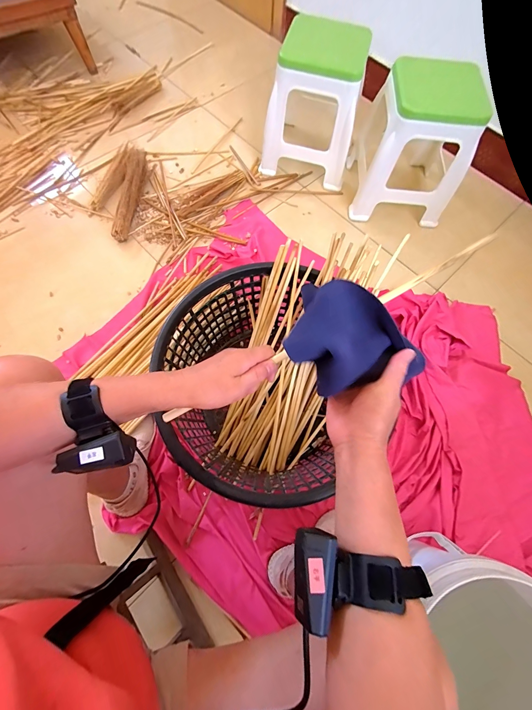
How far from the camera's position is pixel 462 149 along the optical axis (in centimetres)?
80.2

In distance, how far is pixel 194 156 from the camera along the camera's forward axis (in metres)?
1.092

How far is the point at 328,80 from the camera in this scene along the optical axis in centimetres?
80.7

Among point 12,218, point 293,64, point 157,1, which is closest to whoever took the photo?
point 293,64

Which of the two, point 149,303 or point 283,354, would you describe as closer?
point 283,354

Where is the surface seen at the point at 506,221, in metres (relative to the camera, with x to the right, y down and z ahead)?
(0.868, -0.482, 1.055)

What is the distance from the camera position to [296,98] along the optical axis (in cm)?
107.2

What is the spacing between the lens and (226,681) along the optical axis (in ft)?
1.029

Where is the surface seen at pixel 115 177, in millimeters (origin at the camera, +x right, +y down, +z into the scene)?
(-513, -607, 997)

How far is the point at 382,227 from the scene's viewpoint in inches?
36.91

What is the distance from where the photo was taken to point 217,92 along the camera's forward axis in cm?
122.7

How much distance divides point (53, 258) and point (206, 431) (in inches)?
29.98

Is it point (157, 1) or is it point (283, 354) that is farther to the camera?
point (157, 1)

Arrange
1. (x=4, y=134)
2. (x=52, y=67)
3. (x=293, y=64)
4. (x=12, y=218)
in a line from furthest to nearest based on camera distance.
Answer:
1. (x=52, y=67)
2. (x=4, y=134)
3. (x=12, y=218)
4. (x=293, y=64)

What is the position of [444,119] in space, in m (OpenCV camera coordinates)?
(0.456, -0.601, 0.744)

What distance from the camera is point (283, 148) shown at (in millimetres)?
982

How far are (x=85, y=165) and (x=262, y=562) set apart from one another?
1.362 metres

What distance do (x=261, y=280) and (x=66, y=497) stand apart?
1.773 ft

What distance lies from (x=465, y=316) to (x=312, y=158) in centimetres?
70.9

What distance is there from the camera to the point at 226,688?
0.307 metres

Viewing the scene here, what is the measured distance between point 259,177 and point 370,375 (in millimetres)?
1009

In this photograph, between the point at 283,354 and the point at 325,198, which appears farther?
the point at 325,198

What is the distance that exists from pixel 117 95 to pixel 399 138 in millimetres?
1094
